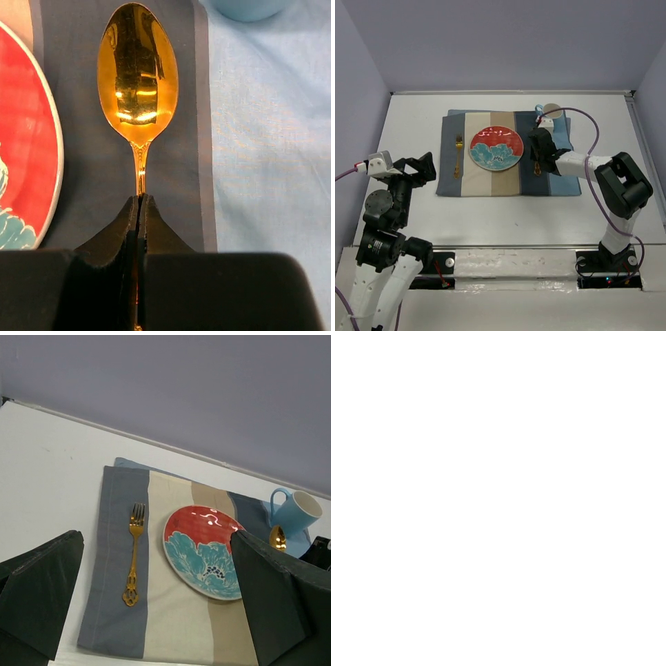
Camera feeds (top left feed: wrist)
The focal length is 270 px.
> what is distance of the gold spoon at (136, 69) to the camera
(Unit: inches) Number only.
5.5
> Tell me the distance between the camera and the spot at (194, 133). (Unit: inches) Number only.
6.9
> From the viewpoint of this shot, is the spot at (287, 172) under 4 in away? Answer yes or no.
no
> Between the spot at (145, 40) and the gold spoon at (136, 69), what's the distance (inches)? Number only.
0.6
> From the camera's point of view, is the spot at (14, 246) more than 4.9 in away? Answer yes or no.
yes
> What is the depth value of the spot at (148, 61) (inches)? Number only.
5.5
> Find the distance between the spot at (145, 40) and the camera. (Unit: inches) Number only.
5.5
